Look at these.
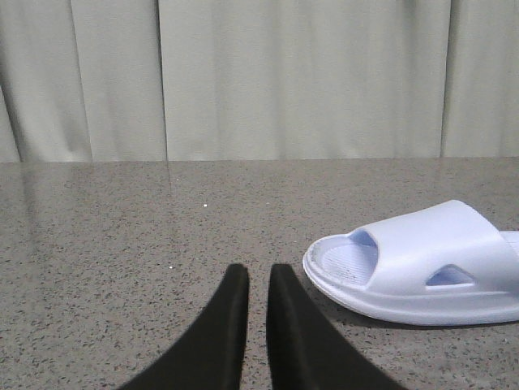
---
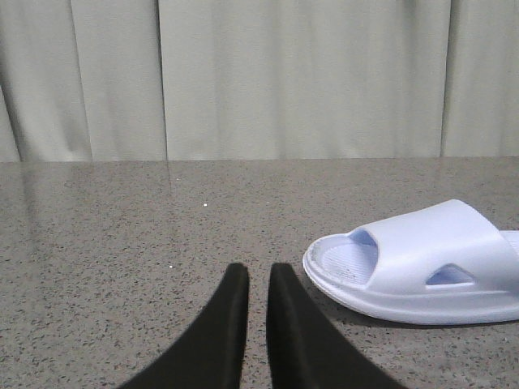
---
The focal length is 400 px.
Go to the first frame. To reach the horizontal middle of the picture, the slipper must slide left.
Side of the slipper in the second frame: right.
